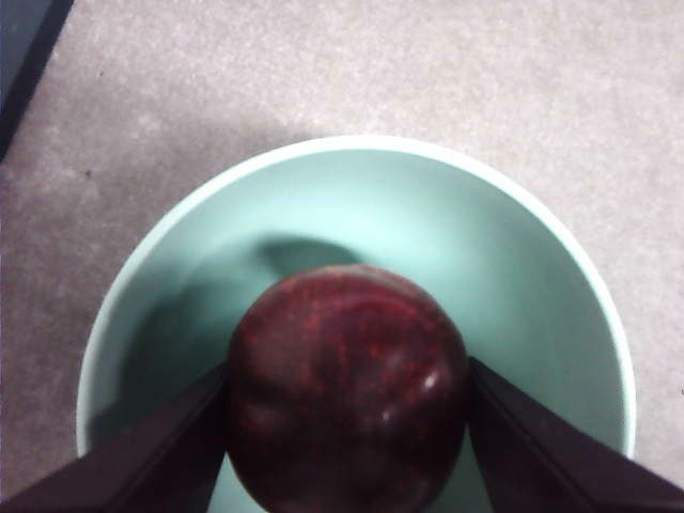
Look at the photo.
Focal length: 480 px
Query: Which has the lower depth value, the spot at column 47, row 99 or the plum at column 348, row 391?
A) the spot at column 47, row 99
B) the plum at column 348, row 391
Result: B
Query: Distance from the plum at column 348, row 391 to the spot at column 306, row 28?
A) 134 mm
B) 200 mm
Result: A
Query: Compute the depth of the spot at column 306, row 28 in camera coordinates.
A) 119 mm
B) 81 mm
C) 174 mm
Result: C
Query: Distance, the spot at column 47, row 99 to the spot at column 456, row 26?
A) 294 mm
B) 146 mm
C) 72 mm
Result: B
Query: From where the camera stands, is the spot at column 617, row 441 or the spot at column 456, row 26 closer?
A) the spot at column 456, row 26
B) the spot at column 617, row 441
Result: B
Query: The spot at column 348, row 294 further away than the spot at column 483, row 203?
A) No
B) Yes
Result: A
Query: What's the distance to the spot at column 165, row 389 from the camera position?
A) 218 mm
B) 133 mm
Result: B
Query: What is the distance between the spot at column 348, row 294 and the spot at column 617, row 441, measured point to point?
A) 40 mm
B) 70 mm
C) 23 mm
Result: B
